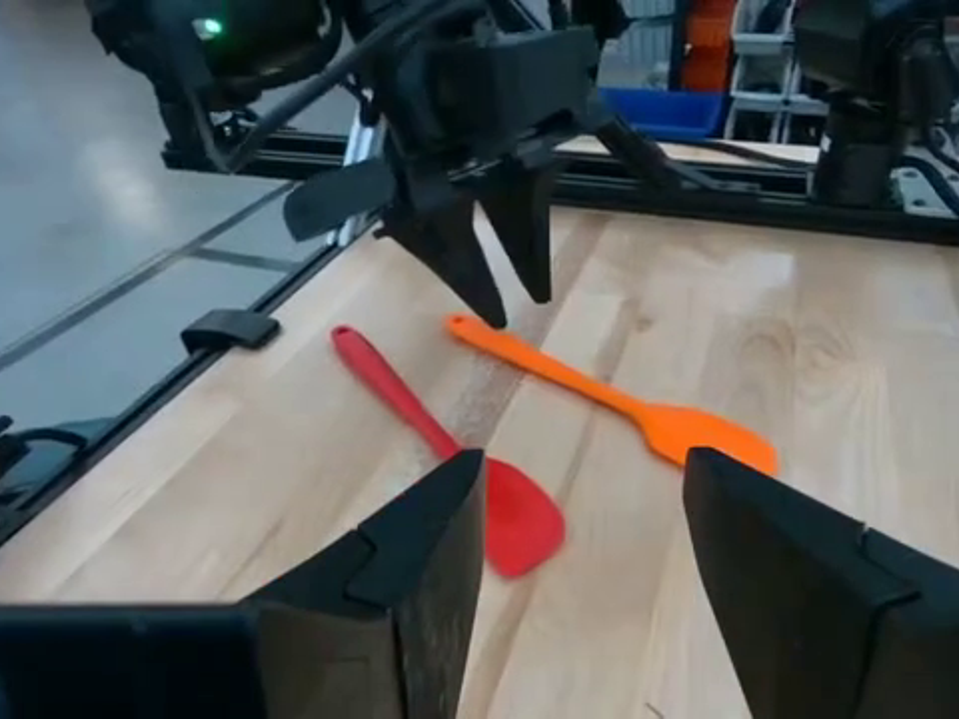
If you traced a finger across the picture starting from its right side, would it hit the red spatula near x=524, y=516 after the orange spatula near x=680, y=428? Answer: yes
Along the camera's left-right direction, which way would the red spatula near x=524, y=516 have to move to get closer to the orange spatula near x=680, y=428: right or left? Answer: right
